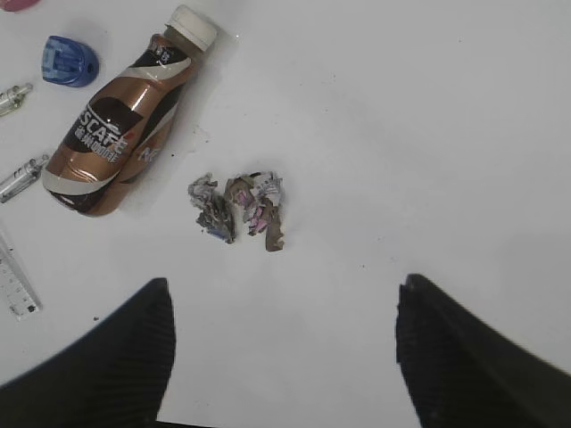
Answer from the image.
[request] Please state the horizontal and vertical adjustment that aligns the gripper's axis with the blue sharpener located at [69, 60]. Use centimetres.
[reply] 16.1cm to the left, then 2.8cm up
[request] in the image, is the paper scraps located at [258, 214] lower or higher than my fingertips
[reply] higher
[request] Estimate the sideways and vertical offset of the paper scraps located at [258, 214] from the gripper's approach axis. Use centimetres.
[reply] 1.5cm to the left, then 7.4cm down
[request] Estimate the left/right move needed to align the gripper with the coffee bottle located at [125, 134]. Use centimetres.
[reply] 10.4cm to the left
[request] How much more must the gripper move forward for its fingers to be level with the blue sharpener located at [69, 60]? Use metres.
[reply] 0.261m
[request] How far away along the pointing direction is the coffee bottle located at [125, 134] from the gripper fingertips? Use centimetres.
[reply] 19.6cm
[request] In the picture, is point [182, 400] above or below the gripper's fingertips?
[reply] below
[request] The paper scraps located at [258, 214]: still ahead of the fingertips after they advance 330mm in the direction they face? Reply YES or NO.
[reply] NO
